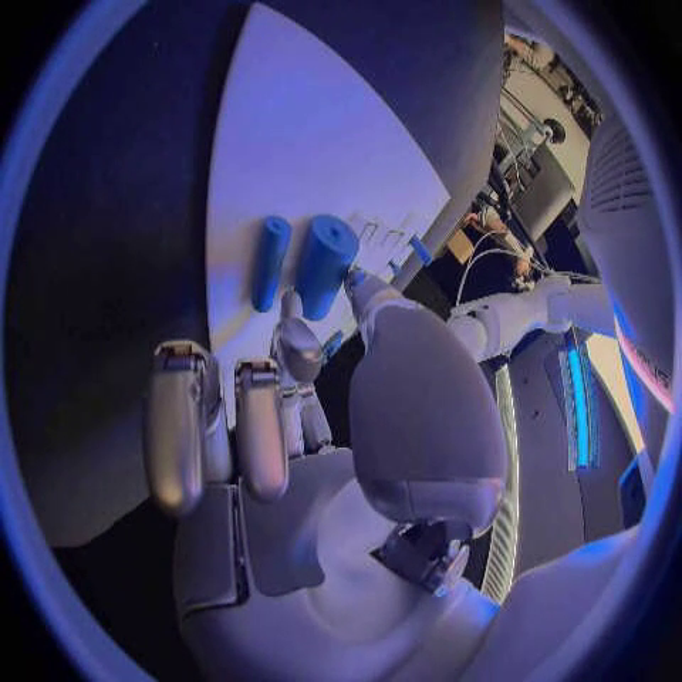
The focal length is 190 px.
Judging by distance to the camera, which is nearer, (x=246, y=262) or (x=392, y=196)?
(x=246, y=262)

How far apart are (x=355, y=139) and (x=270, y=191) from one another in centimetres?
5.4

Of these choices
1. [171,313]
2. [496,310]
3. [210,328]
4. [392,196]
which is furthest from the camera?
[496,310]

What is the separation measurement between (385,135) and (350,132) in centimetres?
3.3

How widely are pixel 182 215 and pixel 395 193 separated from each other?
168 millimetres

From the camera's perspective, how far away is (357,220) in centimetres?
13.8

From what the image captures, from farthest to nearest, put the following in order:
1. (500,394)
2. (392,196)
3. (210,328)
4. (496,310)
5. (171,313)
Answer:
(500,394) > (496,310) > (392,196) > (210,328) > (171,313)

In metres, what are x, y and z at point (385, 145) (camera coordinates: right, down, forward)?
(0.034, -0.105, 0.100)

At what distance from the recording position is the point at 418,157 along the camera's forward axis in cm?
13.1

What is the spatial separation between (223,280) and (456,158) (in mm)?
297

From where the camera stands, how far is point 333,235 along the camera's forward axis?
4.33 inches

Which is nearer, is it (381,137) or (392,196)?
(381,137)

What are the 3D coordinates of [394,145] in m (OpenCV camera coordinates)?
(0.042, -0.110, 0.105)

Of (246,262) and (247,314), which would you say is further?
(247,314)

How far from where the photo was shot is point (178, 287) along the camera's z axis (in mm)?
76

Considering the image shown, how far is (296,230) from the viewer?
0.11 m

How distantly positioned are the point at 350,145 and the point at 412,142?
2.77 inches

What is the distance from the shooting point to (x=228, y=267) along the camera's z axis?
0.294 feet

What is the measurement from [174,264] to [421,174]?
0.21 meters

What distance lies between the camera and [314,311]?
139 millimetres

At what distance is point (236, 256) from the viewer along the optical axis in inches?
3.51

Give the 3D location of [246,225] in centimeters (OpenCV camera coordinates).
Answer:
(-4.3, -4.5, 8.1)

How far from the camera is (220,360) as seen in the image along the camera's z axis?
0.14m
